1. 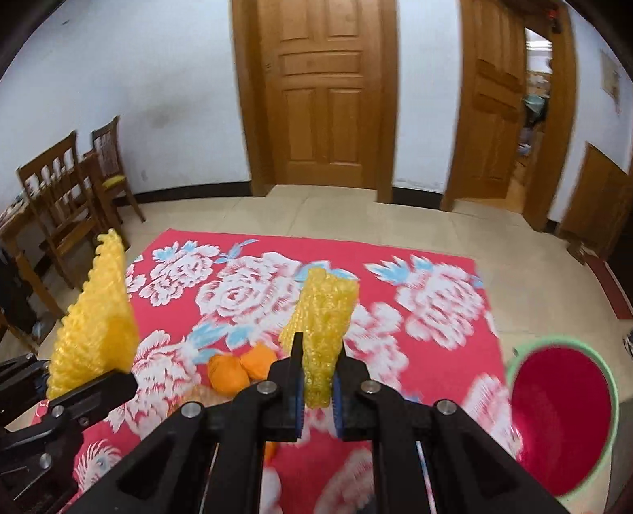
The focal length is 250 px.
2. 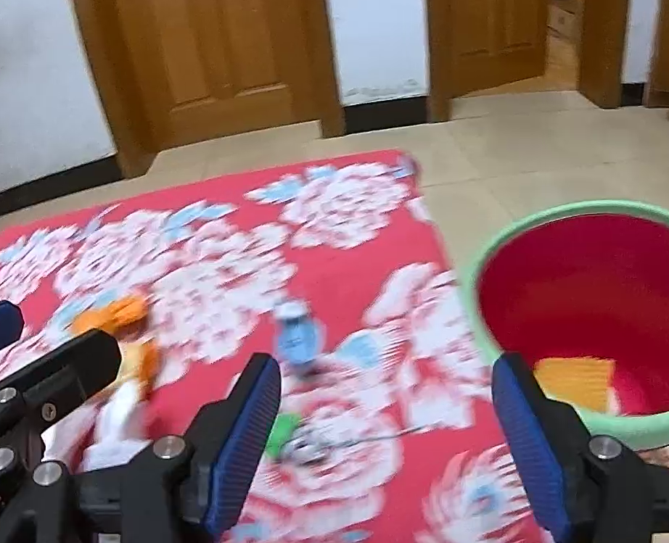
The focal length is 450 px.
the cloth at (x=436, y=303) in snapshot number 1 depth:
0.26 m
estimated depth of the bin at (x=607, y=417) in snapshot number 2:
0.22 m
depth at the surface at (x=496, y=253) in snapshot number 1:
1.19 m
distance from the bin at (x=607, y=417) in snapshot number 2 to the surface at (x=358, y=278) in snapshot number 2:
0.20 m
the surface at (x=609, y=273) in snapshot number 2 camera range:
0.40 m
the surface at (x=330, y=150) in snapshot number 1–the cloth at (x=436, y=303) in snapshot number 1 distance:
1.62 m
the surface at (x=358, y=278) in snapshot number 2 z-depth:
0.33 m
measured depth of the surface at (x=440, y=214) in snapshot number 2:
1.29 m
